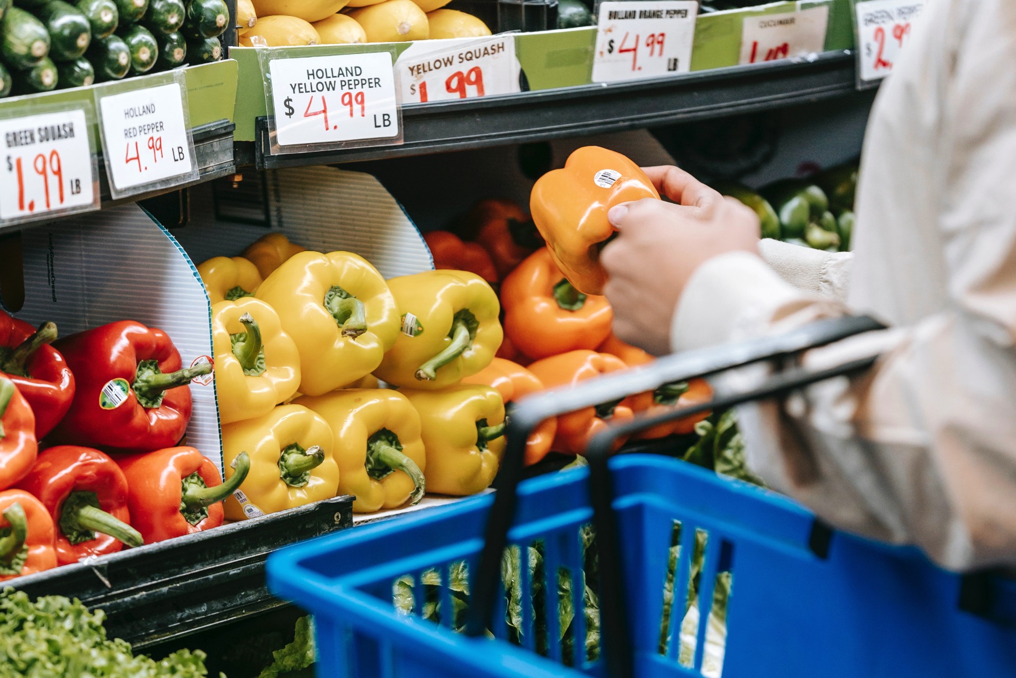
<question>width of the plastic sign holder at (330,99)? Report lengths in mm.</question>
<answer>about 89 millimetres</answer>
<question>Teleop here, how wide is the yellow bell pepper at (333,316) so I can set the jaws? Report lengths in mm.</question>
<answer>about 99 millimetres</answer>
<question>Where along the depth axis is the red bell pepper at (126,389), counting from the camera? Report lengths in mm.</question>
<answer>about 980 millimetres</answer>
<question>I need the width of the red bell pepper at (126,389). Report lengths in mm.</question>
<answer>about 84 millimetres</answer>
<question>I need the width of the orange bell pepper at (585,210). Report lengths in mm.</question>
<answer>about 84 millimetres</answer>
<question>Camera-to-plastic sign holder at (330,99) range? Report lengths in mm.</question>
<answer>about 1048 millimetres</answer>
